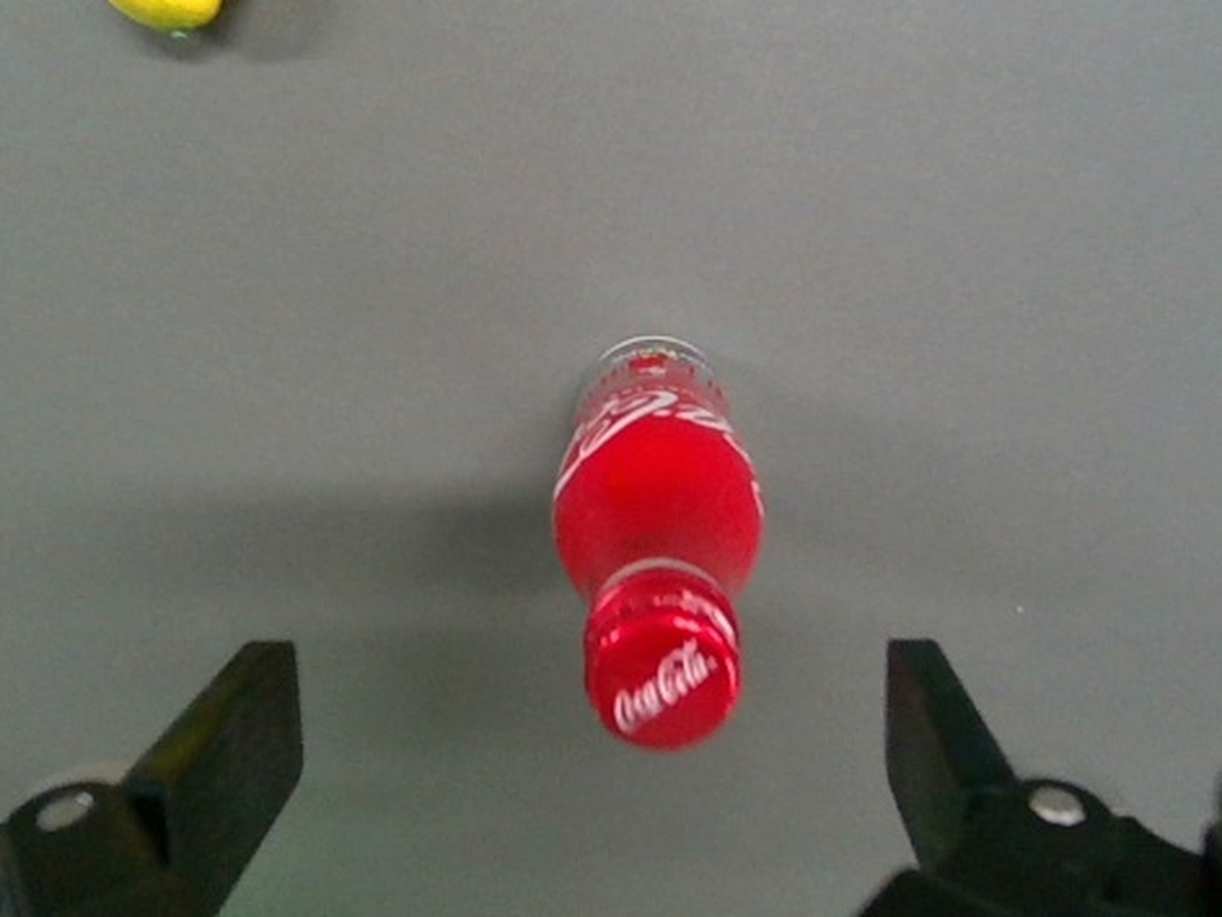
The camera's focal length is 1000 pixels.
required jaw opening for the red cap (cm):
2.5
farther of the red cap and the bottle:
bottle
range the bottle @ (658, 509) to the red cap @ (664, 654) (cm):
4.2
